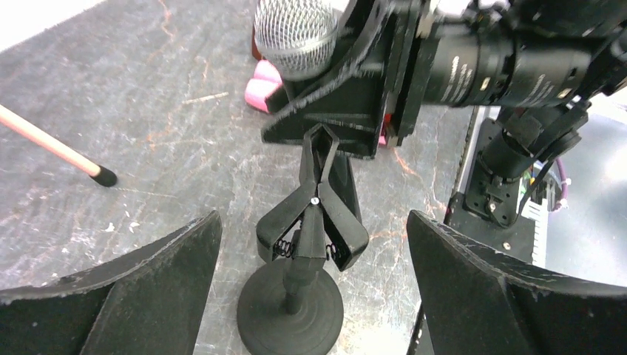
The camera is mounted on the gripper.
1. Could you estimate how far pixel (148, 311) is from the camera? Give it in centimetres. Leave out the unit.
8.5
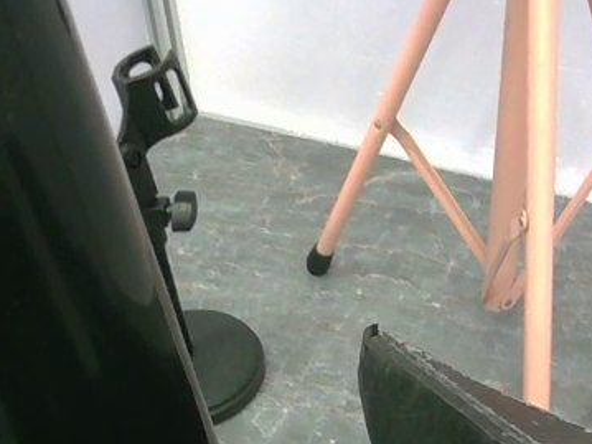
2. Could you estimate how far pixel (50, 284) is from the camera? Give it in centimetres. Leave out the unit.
7.7
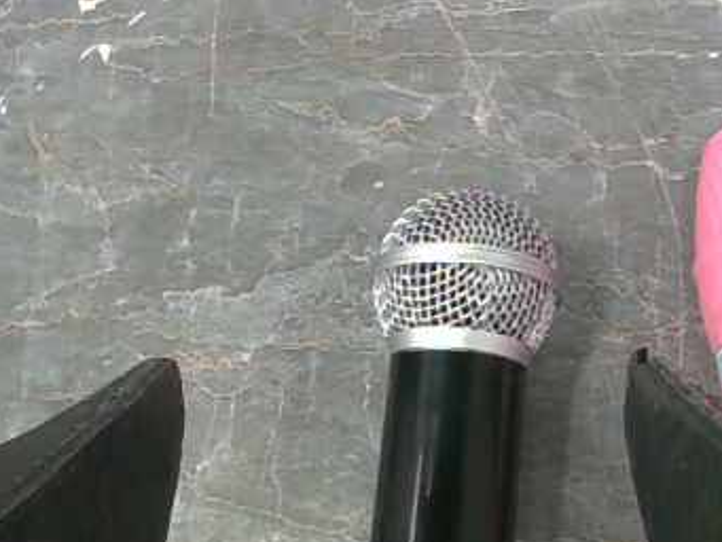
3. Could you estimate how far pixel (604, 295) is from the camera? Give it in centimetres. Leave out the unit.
26.3
